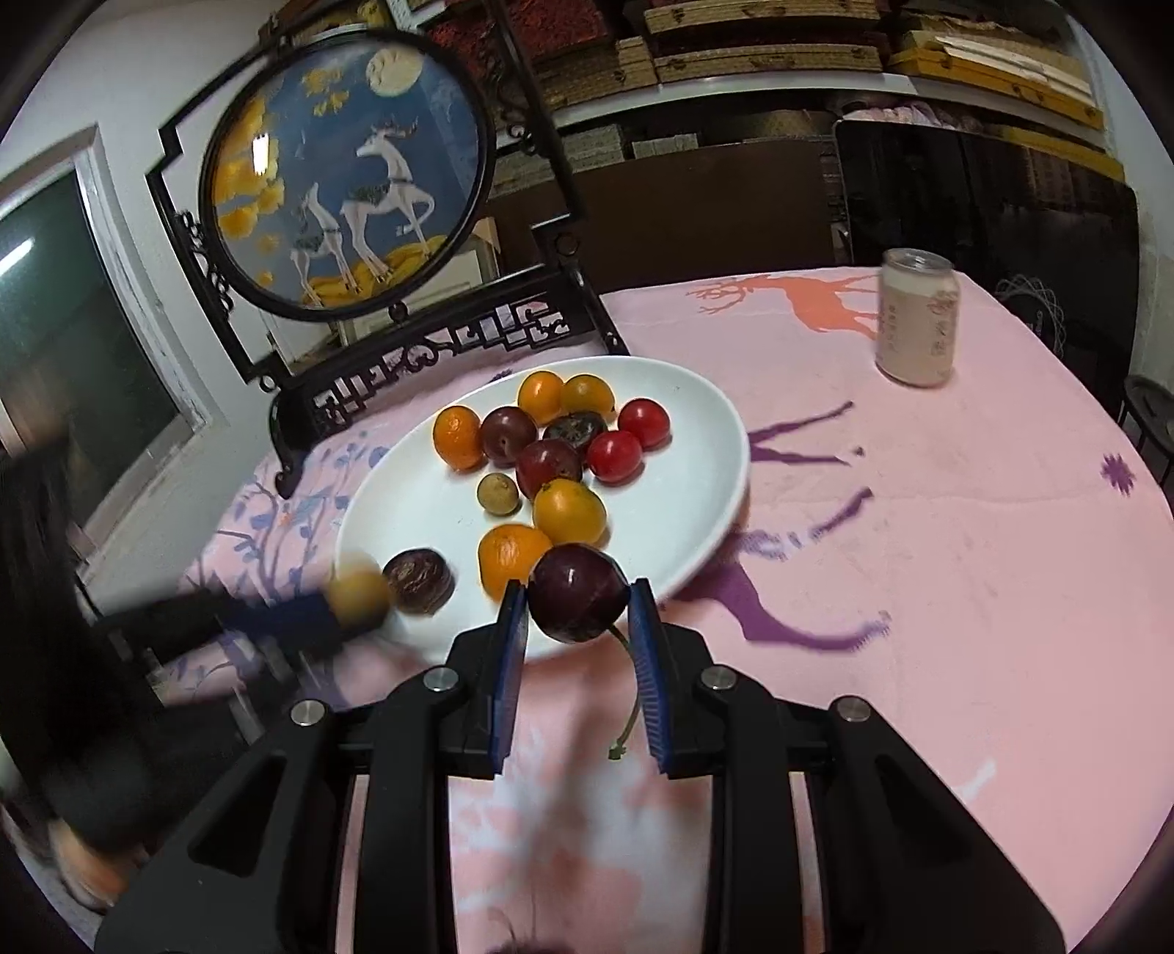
For the white plate at column 683, row 397 to get to the longan at column 358, row 595, it must be dragged across the image to the left.
In the frame, the longan at column 358, row 595 relative to the pale drink can at column 918, row 327 is on the left.
Moving the black carved stand at column 345, row 184 over to the white plate at column 683, row 397 requires a horizontal shift in the frame to the right.
The pale drink can at column 918, row 327, compared to the dark red cherry at column 578, row 593, appears on the right side in the image.
Pushing the longan at column 358, row 595 to the white plate at column 683, row 397 moves it, in depth from the camera, farther
toward the black carved stand at column 345, row 184, the camera-relative depth direction for the dark red cherry at column 578, row 593: farther
the pale drink can at column 918, row 327 is the destination; in depth from the camera, the longan at column 358, row 595 goes farther
